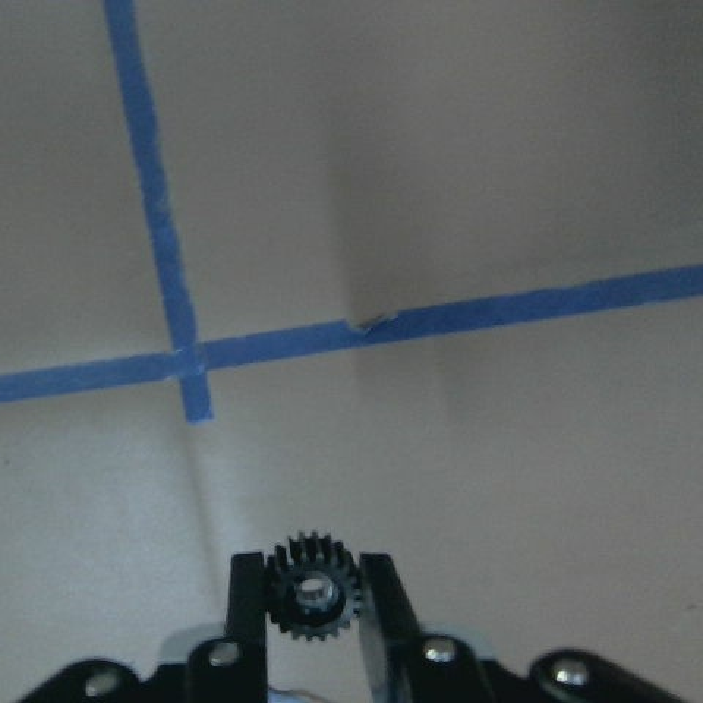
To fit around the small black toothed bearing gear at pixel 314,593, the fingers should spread 2cm.
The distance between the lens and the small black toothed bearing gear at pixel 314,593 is 15cm.
